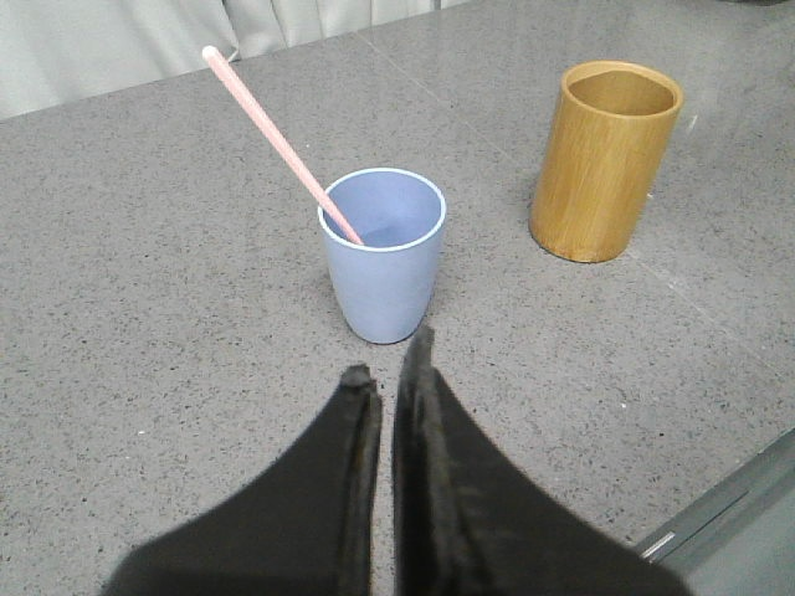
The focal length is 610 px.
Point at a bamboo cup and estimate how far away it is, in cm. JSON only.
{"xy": [586, 214], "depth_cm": 45.3}
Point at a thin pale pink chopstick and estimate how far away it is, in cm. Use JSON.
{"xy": [211, 55], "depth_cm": 27.3}
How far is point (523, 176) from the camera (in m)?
0.57
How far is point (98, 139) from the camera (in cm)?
60.9
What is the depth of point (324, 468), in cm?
8.0
